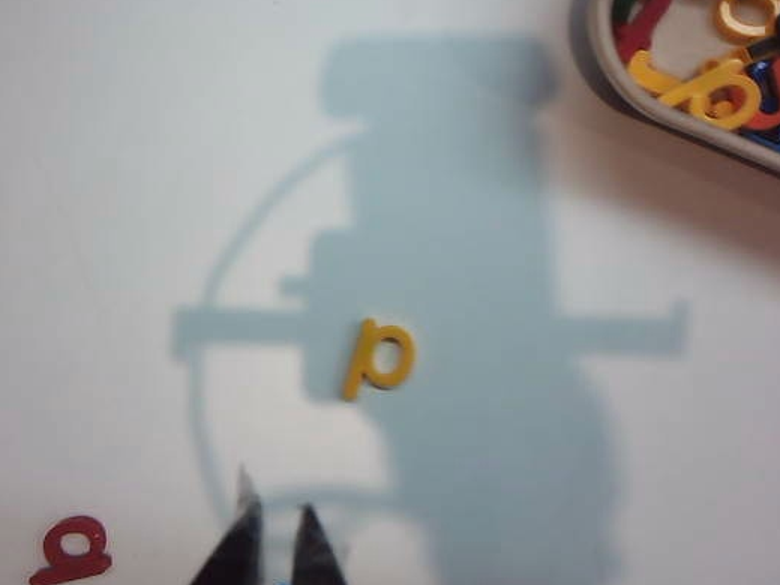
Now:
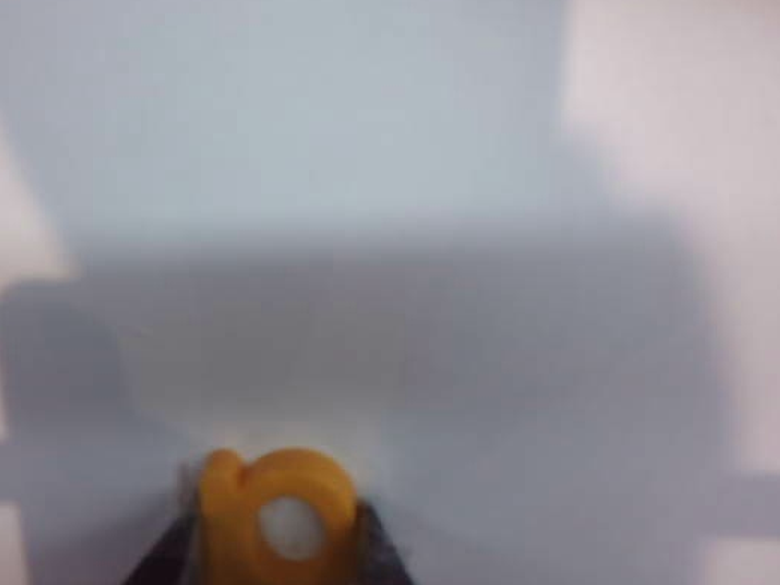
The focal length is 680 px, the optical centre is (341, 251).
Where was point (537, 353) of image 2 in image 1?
[478, 305]
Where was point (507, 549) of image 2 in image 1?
[453, 387]
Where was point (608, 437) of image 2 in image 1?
[498, 345]
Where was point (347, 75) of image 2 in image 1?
[432, 194]
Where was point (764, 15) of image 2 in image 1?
[565, 206]
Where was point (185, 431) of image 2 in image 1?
[341, 309]
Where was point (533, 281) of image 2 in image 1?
[481, 278]
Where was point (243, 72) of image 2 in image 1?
[399, 186]
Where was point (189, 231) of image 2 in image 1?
[366, 234]
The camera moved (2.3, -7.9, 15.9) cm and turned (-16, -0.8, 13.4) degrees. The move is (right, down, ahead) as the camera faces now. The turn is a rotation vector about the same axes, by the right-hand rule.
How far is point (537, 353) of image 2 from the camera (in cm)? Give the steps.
Match in image 1: (478, 305)
Lens distortion: small
Without the rotation = (478, 305) rotated by (16, 0.8, -13.4) degrees = (478, 79)
Disparity in y = 79 - 353 = -274 px
Pixels from centre = 79 - 251 = -172 px
Depth = (focal length · move down - pixels from centre · move ahead) / disparity = (680 · (-7.9) - (-172) · 15.9) / (-274) = (-5372 - (-2734.8)) / (-274) = -2637.2 / (-274) = 9.6 cm
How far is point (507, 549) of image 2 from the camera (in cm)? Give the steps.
Match in image 1: (453, 387)
Lens distortion: small
Without the rotation = (453, 387) rotated by (16, 0.8, -13.4) degrees = (468, 167)
Disparity in y = 167 - 549 = -382 px
Pixels from centre = 167 - 251 = -84 px
Depth = (focal length · move down - pixels from centre · move ahead) / disparity = (680 · (-7.9) - (-84) · 15.9) / (-382) = (-5372 - (-1335.6)) / (-382) = -4036.4 / (-382) = 10.6 cm
